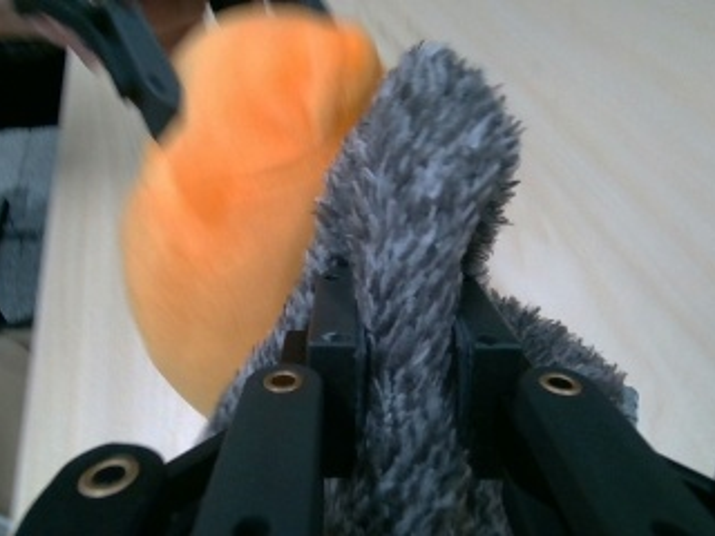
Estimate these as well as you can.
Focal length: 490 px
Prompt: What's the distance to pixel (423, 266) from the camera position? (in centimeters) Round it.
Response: around 8 cm

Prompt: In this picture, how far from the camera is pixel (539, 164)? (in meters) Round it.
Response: around 0.29 m

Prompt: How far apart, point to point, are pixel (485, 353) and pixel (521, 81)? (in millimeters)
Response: around 330 mm

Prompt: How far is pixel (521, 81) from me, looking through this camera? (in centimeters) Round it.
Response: around 35 cm

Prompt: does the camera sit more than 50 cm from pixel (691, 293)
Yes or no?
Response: no

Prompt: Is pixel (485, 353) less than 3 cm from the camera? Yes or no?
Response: no

